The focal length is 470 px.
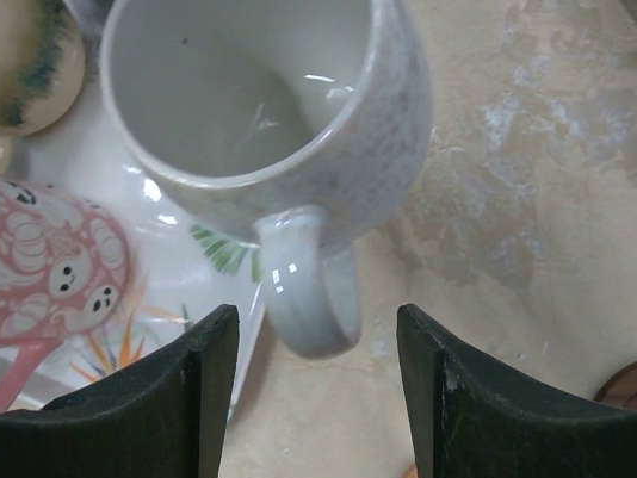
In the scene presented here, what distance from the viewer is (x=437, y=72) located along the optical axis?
265mm

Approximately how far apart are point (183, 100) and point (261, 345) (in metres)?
0.150

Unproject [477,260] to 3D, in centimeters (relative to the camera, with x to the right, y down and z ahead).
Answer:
(8.4, 1.1, 24.5)

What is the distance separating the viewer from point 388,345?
24.9 cm

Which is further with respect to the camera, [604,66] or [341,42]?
[604,66]

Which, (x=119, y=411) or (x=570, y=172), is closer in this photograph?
(x=119, y=411)

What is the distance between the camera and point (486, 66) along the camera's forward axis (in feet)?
0.852

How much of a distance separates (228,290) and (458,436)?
0.201m

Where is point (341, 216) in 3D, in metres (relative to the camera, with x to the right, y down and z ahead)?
(0.006, -0.006, 0.132)

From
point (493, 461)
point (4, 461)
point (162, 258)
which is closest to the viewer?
point (4, 461)

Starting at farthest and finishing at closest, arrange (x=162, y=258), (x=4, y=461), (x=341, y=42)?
(x=162, y=258) > (x=341, y=42) > (x=4, y=461)

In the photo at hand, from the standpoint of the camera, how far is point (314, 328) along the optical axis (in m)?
0.120

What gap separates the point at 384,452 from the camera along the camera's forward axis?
0.790 feet

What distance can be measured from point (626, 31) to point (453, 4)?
3.56 inches

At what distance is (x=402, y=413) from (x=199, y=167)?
166mm

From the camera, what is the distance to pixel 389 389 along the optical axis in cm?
24.5

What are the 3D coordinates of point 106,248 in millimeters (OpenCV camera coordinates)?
(-117, 5, 259)

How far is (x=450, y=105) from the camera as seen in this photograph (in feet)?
0.856

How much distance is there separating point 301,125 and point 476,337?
0.141 meters

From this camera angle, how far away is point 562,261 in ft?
0.775

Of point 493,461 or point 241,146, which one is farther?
point 241,146

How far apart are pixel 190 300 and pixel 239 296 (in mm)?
30

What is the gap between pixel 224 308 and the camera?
0.140m
